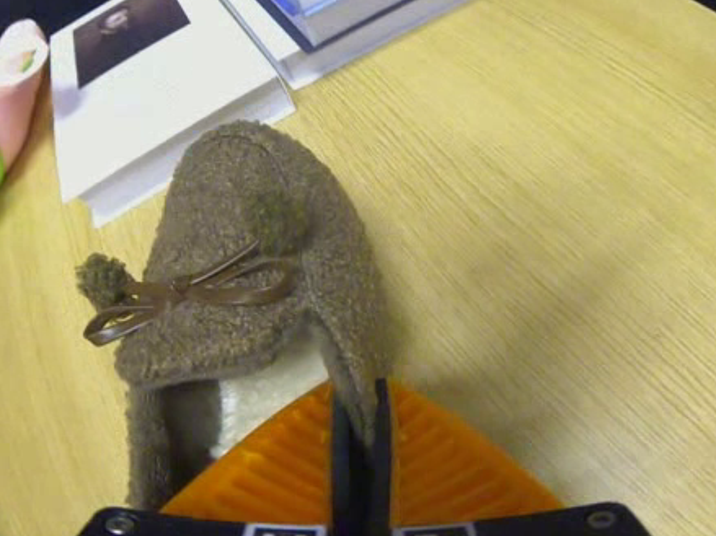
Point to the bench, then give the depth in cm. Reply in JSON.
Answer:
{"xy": [643, 209], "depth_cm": 23.5}

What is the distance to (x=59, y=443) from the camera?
259 mm

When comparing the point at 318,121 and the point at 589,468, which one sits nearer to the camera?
the point at 589,468

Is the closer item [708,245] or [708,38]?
[708,245]

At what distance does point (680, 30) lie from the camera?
27.6 centimetres

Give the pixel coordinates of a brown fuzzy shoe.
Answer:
(243, 274)

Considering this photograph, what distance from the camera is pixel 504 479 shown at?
102 millimetres

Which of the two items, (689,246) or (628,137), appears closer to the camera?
(689,246)

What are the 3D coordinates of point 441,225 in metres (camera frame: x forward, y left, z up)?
(0.259, -0.041, 0.023)

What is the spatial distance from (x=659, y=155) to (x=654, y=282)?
8.3cm

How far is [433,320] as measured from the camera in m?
0.240

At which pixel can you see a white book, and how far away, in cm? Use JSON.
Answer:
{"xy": [154, 87], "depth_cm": 32.7}

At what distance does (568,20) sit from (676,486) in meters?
0.324

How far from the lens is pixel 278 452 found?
0.374ft

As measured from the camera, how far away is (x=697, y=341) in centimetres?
20.1

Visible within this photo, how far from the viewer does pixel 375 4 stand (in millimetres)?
290

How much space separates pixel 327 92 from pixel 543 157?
0.486ft

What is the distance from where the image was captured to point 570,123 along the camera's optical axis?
268 mm

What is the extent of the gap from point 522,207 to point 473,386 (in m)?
0.102

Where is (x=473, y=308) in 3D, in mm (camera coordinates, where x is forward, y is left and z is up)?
(237, -51, -22)
